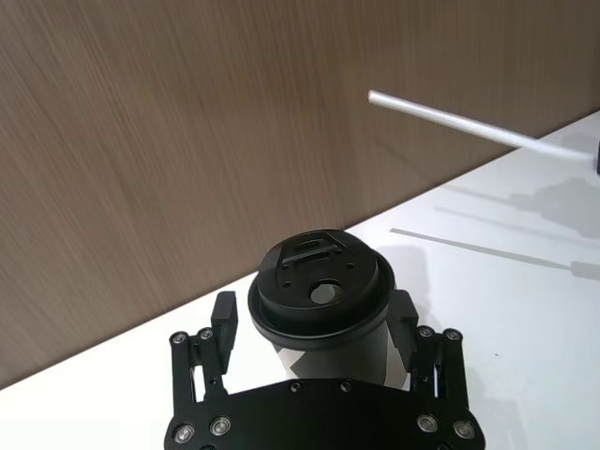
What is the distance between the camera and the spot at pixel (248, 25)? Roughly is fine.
About 0.31 m

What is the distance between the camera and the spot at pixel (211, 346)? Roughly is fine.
About 0.14 m

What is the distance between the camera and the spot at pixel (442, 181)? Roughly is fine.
About 0.50 m

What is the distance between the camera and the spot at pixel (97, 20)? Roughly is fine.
About 0.27 m

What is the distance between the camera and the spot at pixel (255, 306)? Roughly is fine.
About 0.21 m

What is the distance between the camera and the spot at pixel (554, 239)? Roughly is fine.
About 0.37 m

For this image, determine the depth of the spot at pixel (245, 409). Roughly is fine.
About 0.10 m

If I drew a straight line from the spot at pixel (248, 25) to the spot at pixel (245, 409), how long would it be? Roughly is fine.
About 0.31 m

